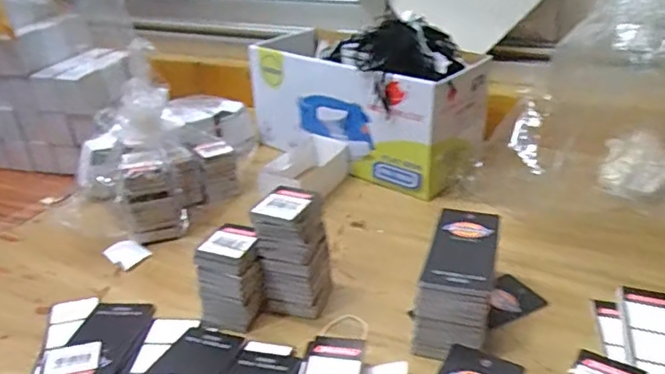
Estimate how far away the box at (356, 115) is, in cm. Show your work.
Opposite edges: (252, 97), (484, 132)
Real size ≈ 29.0 cm
Size in pixels = √((484 − 252)² + (132 − 97)²) = 235 px
Focal length ≈ 570 px
Depth = focal length × real size / size in pixels = 570 × 29.0 / 235 = 70.3 cm
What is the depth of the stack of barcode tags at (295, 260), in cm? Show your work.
Opposite edges: (282, 185), (302, 317)
Real size ≈ 10.8 cm
Size in pixels = √((302 − 282)² + (317 − 185)²) = 134 px
Depth = focal length × real size / size in pixels = 570 × 10.8 / 134 = 45.9 cm
